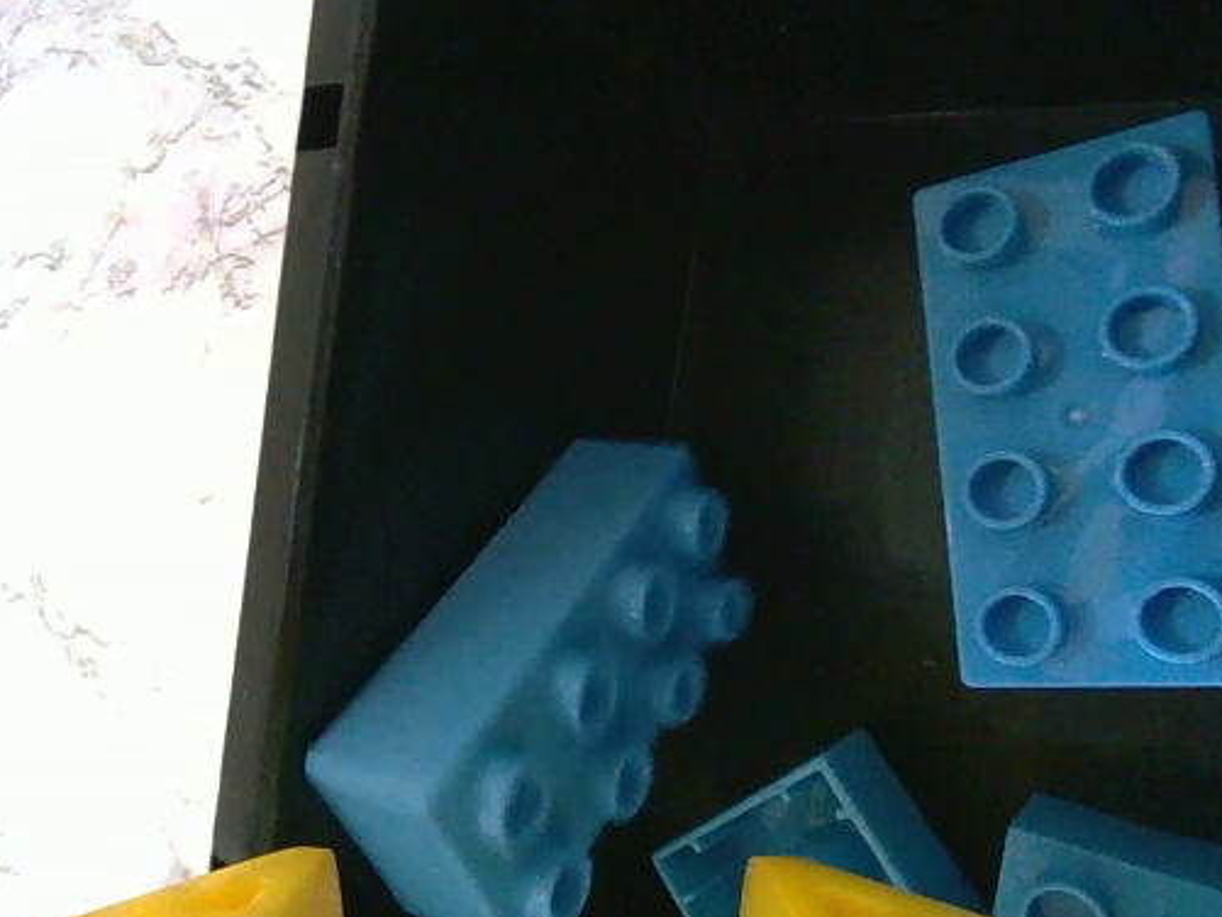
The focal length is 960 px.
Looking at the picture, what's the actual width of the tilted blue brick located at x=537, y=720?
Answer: 1.4 inches.
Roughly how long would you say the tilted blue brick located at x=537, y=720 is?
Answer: 2.6 inches.
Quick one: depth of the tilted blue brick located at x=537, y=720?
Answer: 4.4 inches.
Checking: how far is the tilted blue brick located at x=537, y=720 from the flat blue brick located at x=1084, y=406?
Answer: 2.9 inches.
